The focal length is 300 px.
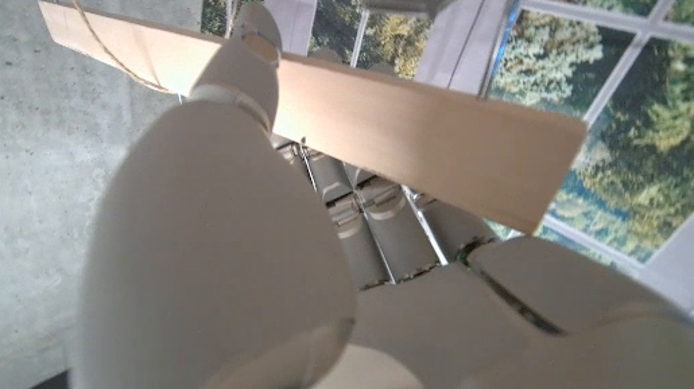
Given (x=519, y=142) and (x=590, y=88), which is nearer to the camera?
(x=519, y=142)

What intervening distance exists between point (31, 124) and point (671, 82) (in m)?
1.125

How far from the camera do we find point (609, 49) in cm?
35.1

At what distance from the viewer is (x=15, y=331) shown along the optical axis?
810 millimetres

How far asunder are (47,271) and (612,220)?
1.290 metres

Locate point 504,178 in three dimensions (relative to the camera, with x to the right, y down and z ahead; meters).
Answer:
(0.048, -0.004, 0.097)

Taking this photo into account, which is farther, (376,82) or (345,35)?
(345,35)

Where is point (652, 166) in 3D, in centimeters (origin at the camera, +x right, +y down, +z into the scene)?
(31.5, -2.6, 34.4)

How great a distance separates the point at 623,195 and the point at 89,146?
1.095 metres

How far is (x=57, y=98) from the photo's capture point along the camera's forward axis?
2.232 feet

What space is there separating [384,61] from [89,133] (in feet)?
2.613

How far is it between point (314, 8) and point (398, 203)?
56.0cm

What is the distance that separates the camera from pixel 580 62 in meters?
0.366

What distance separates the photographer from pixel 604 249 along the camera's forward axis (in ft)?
1.231

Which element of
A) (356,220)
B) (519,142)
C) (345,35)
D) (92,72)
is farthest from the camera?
(92,72)

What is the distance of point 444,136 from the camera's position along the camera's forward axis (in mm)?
101

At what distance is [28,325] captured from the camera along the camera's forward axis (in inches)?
32.72

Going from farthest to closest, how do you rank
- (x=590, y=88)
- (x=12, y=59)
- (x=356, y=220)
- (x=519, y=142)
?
(x=12, y=59) → (x=590, y=88) → (x=356, y=220) → (x=519, y=142)

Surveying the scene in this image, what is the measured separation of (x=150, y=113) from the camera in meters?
0.851

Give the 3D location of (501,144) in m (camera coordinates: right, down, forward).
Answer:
(0.045, -0.013, 0.094)

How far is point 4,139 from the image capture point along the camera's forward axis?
2.091 ft

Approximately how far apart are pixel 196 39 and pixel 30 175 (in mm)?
905
